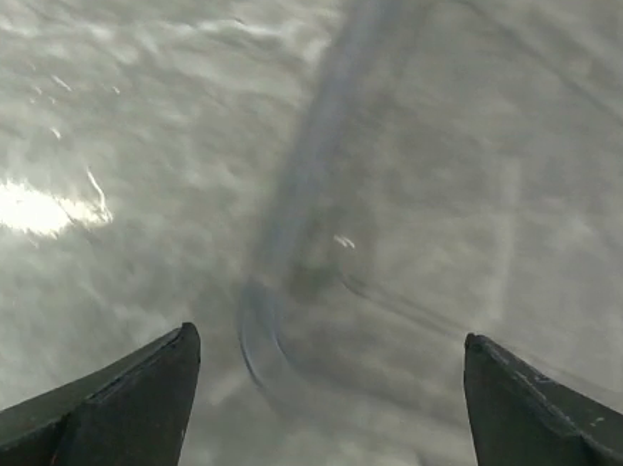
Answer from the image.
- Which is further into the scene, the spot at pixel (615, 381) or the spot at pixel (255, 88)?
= spot at pixel (615, 381)
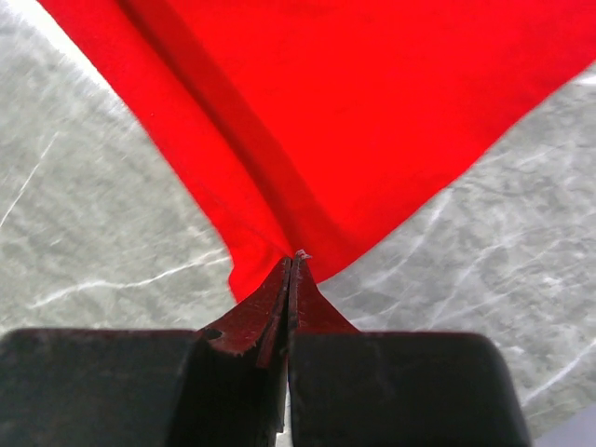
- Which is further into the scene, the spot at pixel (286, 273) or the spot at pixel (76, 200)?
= spot at pixel (76, 200)
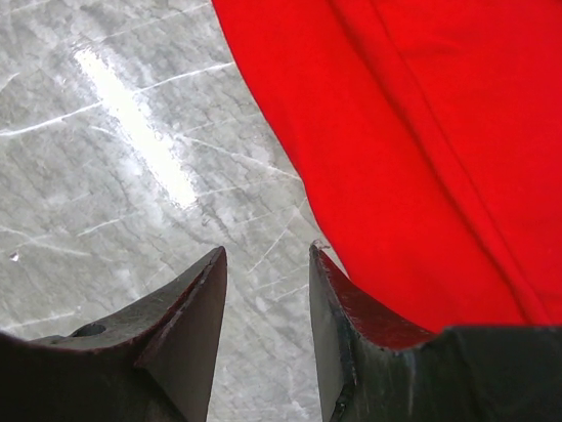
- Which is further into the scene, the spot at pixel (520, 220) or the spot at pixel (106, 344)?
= spot at pixel (520, 220)
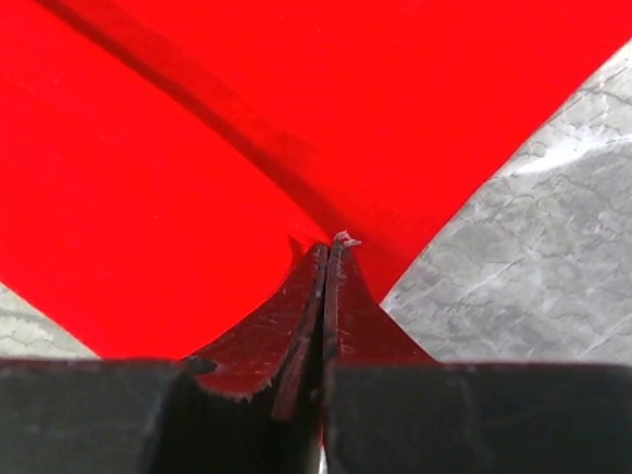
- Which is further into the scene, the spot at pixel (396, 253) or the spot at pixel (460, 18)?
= spot at pixel (396, 253)
